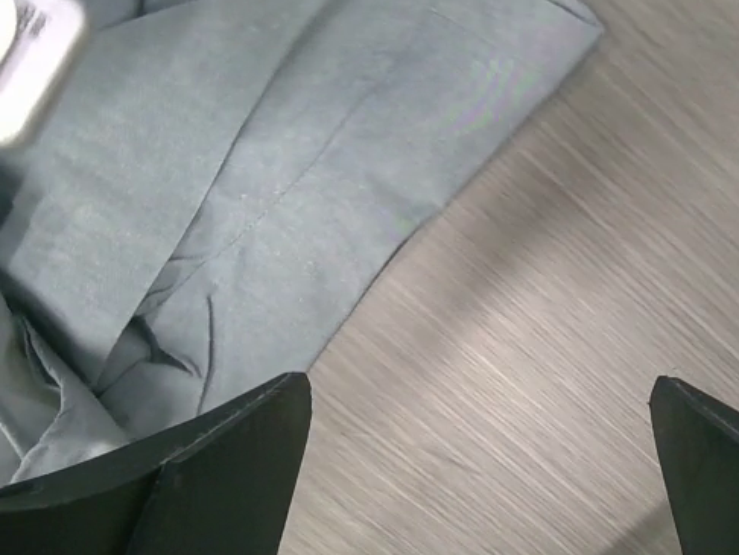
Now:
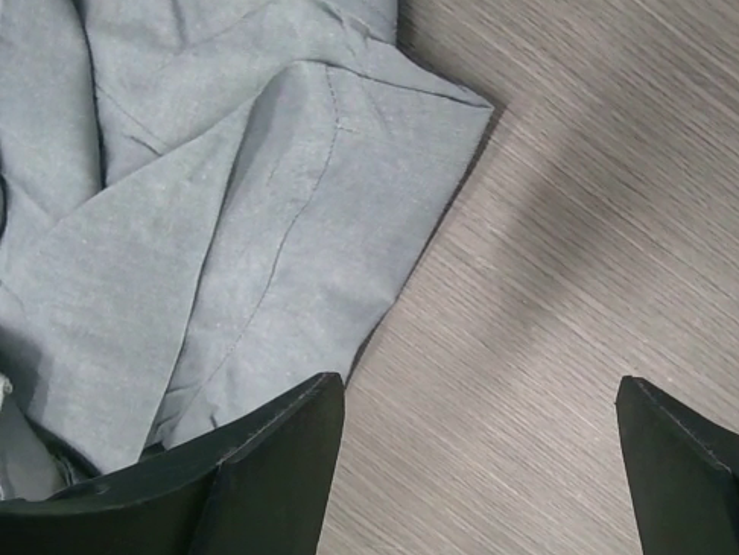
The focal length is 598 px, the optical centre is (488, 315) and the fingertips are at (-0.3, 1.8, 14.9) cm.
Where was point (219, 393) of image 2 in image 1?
[225, 271]
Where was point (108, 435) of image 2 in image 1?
[95, 294]
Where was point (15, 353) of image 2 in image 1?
out of view
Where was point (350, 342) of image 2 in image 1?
[390, 239]
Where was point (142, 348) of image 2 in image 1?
[154, 204]
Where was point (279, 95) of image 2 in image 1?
out of view
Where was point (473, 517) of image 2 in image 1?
[458, 403]
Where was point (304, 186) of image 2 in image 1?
[379, 65]
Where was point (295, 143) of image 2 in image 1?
[378, 17]
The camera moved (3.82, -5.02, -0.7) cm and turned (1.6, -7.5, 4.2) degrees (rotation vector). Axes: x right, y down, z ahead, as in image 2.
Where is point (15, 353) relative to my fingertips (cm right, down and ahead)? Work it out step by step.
In image 1: out of view, so can't triangulate
Depth ≈ 28.0 cm
Right of the camera ≈ -22.5 cm
Down from the camera ≈ 1.8 cm
From the fingertips = (right, down, depth) - fingertips = (-22.5, 1.8, 28.0) - (-0.3, 1.8, 14.9) = (-22.2, 0.0, 13.1) cm
Between the fingers? no
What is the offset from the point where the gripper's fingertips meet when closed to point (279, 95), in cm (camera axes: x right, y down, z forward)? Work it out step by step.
In image 1: out of view, so can't triangulate
Depth ≈ 24.7 cm
Right of the camera ≈ -8.8 cm
Down from the camera ≈ -9.2 cm
From the fingertips = (right, down, depth) - fingertips = (-8.8, -9.2, 24.7) - (-0.3, 1.8, 14.9) = (-8.5, -11.0, 9.8) cm
Between the fingers? no
